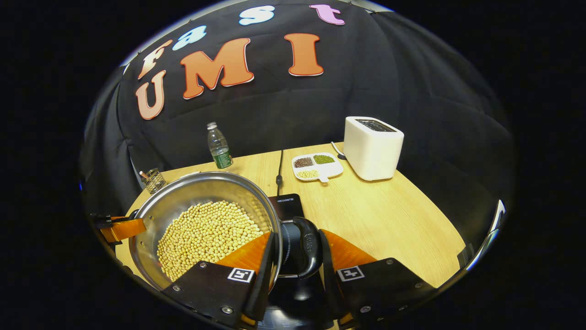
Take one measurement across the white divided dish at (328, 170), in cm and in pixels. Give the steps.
True size ≈ 15.7 cm
Opposite edges: (293, 171), (340, 165)
Size in pixels = √((340 − 293)² + (171 − 165)²) = 47 px
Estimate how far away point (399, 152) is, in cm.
32.1
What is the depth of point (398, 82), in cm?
54.4
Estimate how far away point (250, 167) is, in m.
0.561
